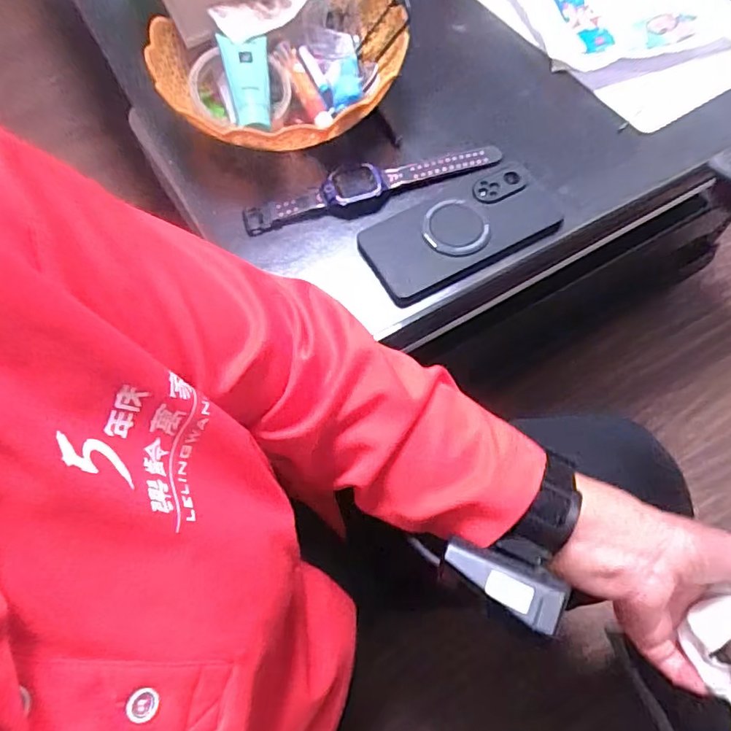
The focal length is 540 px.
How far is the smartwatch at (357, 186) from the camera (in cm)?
49.2
